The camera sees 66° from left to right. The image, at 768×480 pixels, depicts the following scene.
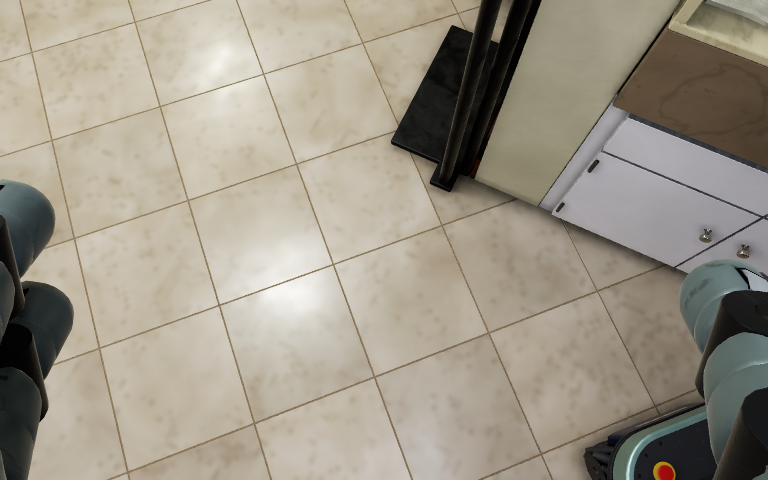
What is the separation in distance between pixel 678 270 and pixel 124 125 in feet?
5.572

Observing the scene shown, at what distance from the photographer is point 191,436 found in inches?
60.32

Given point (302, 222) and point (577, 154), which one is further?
point (302, 222)

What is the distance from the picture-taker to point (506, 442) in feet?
5.038

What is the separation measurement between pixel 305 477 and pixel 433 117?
1.083m

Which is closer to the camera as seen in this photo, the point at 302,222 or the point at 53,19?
the point at 302,222

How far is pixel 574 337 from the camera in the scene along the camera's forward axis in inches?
63.89

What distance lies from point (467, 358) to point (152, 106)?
4.001 feet

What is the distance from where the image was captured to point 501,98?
1.831 metres

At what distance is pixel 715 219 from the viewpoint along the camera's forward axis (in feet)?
4.483

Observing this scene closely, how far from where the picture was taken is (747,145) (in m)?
1.100

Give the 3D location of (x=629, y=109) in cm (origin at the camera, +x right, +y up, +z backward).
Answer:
(48.0, 25.5, -115.6)

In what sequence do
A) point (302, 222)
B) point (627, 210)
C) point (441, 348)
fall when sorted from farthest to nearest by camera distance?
point (302, 222)
point (441, 348)
point (627, 210)

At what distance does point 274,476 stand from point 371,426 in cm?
27.4

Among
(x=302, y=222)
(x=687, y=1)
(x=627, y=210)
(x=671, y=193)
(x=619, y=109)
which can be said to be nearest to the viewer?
(x=687, y=1)

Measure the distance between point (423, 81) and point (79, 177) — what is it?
3.537ft

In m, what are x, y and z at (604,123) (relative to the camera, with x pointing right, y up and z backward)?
(0.473, 0.250, -1.268)

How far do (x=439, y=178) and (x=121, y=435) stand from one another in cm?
110.2

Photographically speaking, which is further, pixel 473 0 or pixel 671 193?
pixel 473 0

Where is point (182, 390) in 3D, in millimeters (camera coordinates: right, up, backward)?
(-535, -399, -1568)

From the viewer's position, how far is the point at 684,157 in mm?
1219

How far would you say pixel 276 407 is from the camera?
1.557 m

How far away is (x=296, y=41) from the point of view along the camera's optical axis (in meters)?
1.914
